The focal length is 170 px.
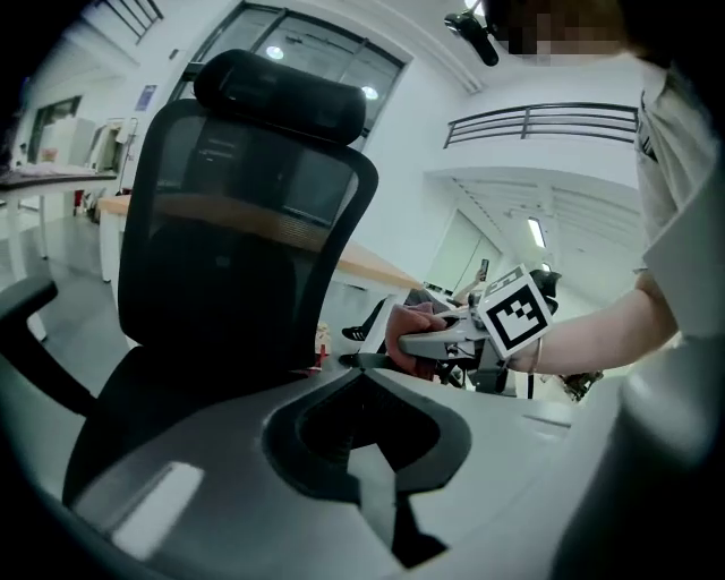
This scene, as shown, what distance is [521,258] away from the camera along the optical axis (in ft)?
14.486

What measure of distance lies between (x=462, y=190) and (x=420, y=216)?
129.7 centimetres

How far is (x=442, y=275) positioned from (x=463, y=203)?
1784 millimetres

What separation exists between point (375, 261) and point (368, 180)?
34.8cm

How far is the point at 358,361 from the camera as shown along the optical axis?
25.0 cm

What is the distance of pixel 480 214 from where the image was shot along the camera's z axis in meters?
3.584

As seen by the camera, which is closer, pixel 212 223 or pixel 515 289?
pixel 515 289

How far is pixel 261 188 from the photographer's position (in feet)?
0.856

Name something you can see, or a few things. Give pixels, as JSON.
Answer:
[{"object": "headrest", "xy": [283, 97]}, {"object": "mesh backrest", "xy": [238, 225]}]

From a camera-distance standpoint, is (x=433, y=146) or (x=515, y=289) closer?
(x=515, y=289)

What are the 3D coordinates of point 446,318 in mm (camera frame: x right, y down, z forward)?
(131, 50, 248)

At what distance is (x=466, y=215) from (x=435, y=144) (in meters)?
1.784

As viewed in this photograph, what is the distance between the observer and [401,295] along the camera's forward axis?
598 millimetres

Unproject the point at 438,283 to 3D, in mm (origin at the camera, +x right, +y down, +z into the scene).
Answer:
(1939, -80, 4119)

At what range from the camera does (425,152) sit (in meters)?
2.515

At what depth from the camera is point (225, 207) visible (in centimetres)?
24.1

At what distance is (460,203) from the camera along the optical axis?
3.259 m

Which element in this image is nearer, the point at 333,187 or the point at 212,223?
the point at 212,223
